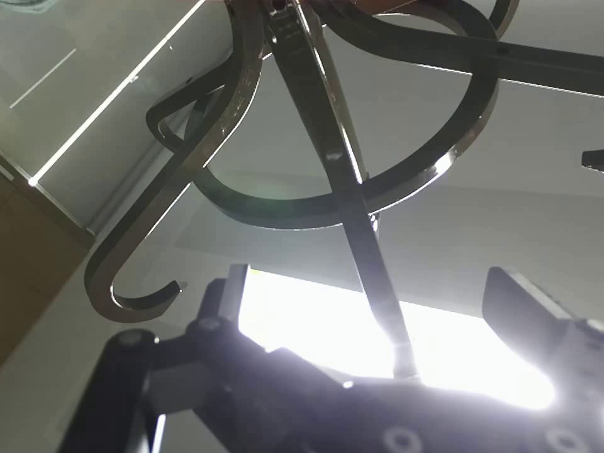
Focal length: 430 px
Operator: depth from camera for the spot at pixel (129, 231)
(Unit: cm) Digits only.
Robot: 34.3
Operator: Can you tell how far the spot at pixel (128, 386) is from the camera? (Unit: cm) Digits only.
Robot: 9.2
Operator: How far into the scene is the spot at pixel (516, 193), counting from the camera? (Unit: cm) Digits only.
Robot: 119.4
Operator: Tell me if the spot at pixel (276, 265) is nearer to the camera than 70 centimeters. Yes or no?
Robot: no
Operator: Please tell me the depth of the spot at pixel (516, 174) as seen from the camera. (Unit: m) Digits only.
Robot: 1.814
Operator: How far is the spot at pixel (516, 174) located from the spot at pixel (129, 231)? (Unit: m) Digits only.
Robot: 1.800
